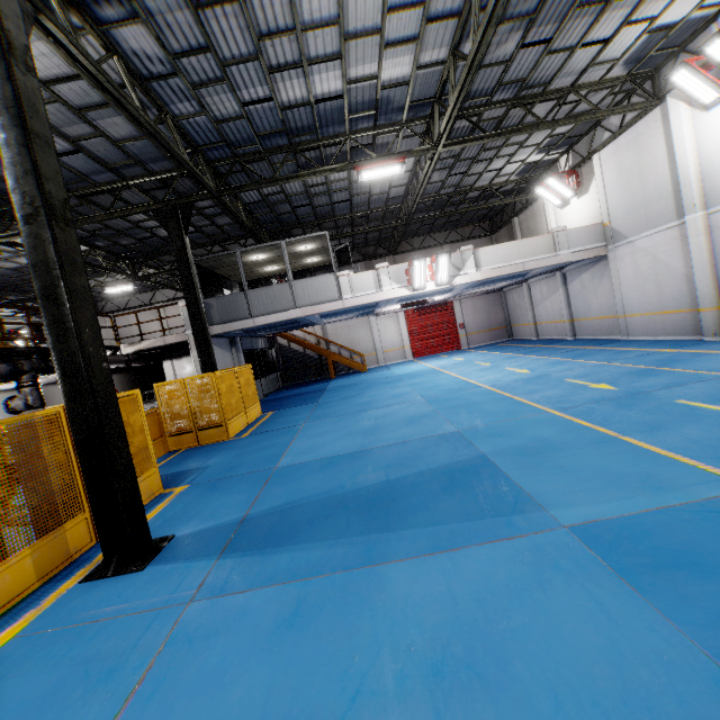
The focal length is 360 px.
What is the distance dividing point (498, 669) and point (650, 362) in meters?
11.1

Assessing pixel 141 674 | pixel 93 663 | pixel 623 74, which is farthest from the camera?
pixel 623 74

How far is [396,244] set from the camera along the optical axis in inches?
945

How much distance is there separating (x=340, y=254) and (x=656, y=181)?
745 inches

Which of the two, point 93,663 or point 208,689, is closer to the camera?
point 208,689

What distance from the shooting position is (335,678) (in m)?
2.58

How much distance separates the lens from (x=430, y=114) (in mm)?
11875

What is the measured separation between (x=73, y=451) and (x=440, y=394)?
961 cm

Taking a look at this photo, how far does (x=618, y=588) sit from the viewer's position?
2850 millimetres

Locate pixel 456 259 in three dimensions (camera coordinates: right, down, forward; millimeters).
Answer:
(4189, -4385, 15680)

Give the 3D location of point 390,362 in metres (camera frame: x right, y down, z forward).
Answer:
(2.38, 0.22, 27.75)

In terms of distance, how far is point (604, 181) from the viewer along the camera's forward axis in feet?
49.4

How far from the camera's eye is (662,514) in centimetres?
363

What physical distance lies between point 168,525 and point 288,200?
567 inches

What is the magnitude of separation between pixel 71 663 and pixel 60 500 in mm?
2831

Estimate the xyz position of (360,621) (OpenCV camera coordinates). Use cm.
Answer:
(0, 222, 305)

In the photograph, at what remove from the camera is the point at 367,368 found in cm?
2777

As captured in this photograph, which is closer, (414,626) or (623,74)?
(414,626)

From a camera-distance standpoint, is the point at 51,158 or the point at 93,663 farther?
the point at 51,158

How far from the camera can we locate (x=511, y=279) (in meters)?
19.2

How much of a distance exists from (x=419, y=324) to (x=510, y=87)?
56.8 feet

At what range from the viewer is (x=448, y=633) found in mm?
2756

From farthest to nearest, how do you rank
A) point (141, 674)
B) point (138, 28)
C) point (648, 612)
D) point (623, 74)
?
point (623, 74) > point (138, 28) > point (141, 674) > point (648, 612)
